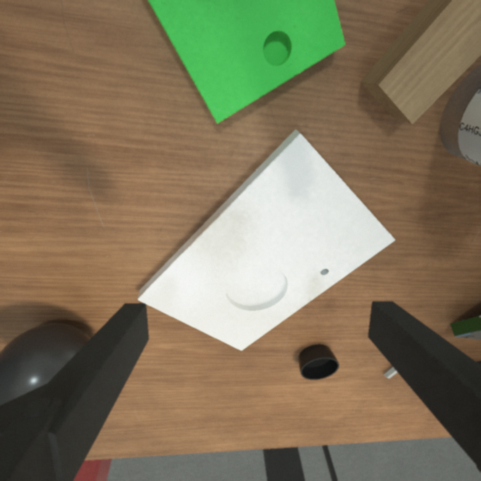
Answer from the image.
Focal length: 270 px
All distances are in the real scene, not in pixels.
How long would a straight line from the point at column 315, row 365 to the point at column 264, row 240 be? 7.1 inches.
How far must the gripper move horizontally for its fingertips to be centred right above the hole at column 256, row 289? 2.2 inches.
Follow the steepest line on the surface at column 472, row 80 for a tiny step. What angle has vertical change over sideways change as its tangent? 90 degrees.
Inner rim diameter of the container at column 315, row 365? 1.4 inches.
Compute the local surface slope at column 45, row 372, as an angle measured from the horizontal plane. 61 degrees.
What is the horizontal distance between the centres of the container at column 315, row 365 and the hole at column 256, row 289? 5.0 inches.
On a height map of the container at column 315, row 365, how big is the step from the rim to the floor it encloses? 0.5 inches.
